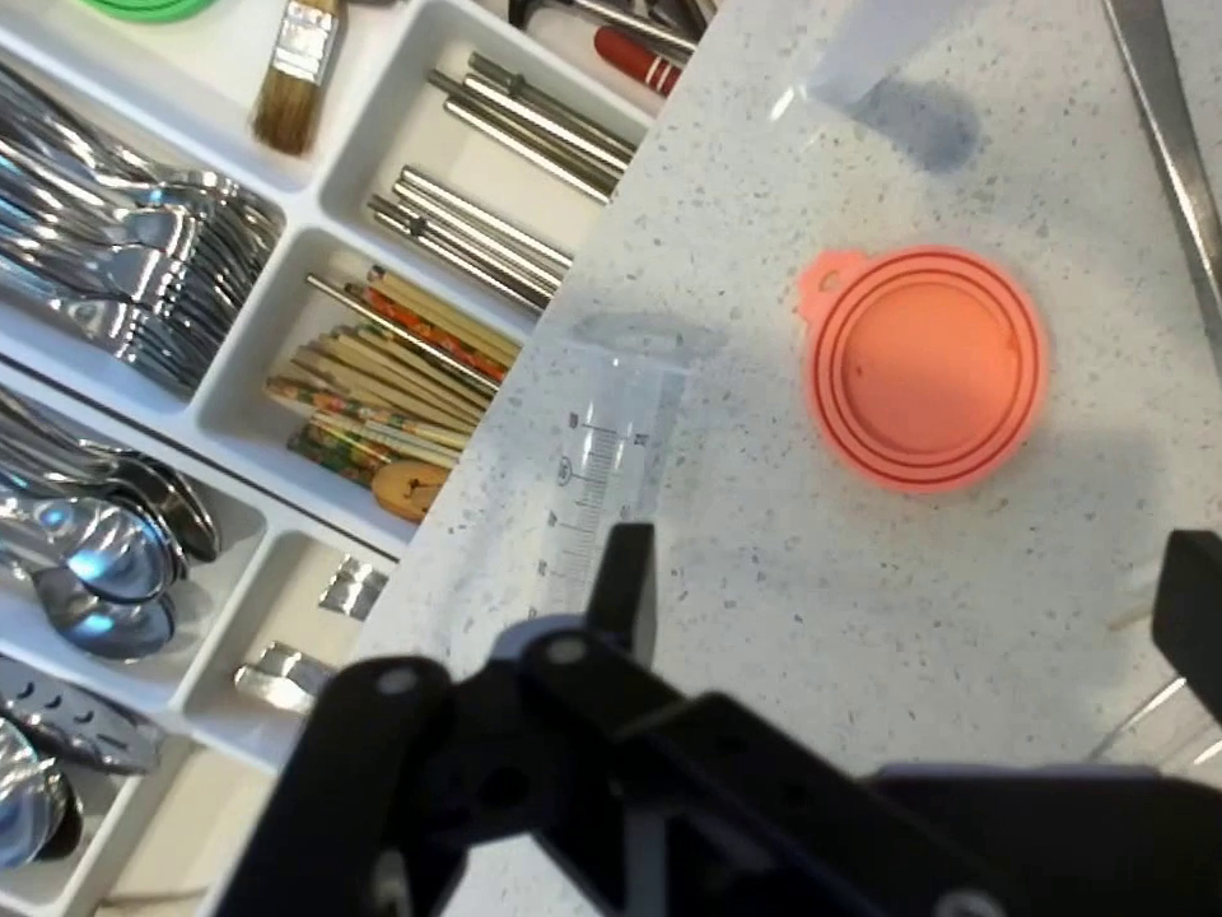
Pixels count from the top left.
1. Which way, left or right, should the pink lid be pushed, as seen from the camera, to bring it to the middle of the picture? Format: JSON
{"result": "left"}
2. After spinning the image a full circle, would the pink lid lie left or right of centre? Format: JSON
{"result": "right"}
